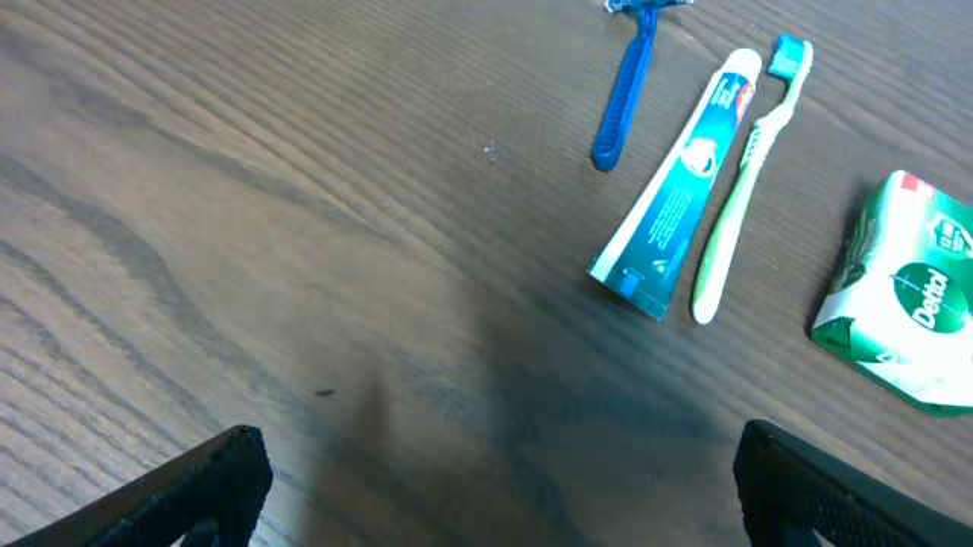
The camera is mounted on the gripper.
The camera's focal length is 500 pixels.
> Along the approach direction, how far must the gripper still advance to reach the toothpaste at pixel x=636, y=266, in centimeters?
approximately 10.0 cm
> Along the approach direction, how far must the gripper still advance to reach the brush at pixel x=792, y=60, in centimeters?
approximately 20.6 cm
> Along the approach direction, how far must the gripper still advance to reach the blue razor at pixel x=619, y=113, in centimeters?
approximately 16.5 cm
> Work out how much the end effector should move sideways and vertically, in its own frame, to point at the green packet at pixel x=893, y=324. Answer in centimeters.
14.4 cm right and 2.0 cm down
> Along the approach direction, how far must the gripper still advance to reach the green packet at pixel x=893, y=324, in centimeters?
approximately 7.8 cm
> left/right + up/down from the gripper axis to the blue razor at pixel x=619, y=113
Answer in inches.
2.3 in right and 1.5 in up
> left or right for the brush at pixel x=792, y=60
right
